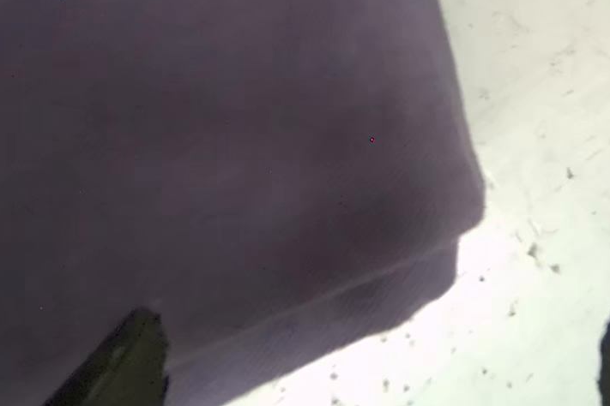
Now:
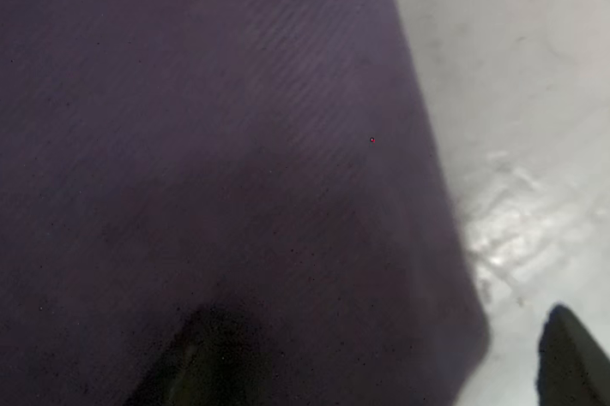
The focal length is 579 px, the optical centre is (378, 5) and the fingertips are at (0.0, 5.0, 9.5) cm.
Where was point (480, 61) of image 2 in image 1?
[470, 24]
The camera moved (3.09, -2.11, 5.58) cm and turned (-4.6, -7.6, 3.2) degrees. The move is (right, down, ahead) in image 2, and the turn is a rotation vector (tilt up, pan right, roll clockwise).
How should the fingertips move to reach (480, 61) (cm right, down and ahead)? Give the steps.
In image 1: (470, 24)
Lens distortion: small
Without the rotation = (470, 24) rotated by (4.6, 7.6, -3.2) degrees = (551, -30)
Parallax in y = -30 - 61 = -91 px
Pixels from centre = -30 - 5 = -35 px
Depth = (focal length × move down - pixels from centre × move ahead) / parallax = (579 × (-2.11) - (-35) × 5.58) / (-91) = (-1221.69 - (-195.3)) / (-91) = -1026.39 / (-91) = 11.3 cm
Right of the camera = (x - centre x) × depth / focal length = (480 - 378) × 11.3 / 579 = 2.0 cm
Down from the camera = (y - centre y) × depth / focal length = (61 - 5) × 11.3 / 579 = 1.1 cm
Offset = (right, down, depth) - fingertips = (2.0, 1.1, 11.3) - (0.0, 5.0, 9.5) = (2.0, -3.9, 1.8) cm
Would the fingertips close on that exact spot? no
